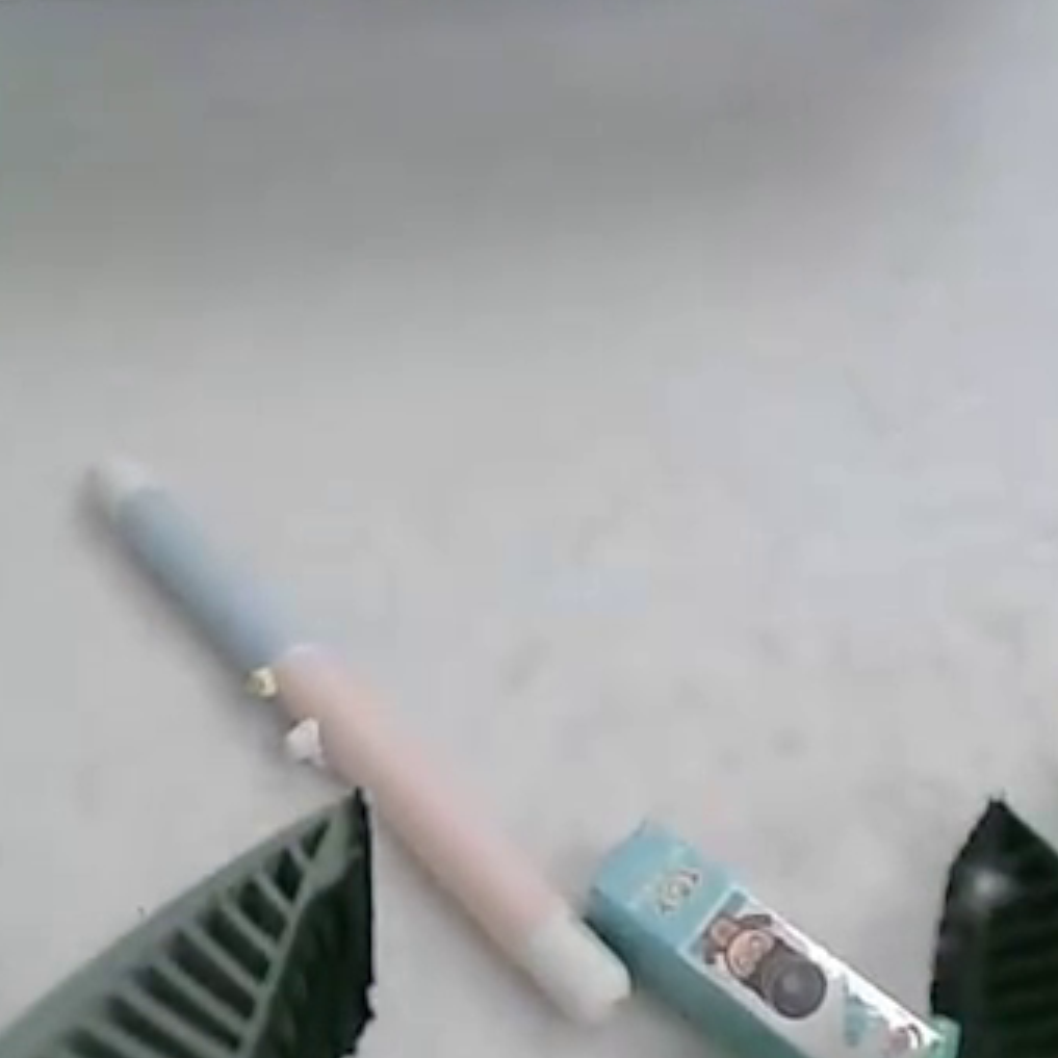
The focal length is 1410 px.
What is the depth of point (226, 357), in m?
0.287
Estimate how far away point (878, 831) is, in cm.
21.8
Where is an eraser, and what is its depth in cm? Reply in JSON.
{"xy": [697, 937], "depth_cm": 19.4}
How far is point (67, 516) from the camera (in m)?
0.262
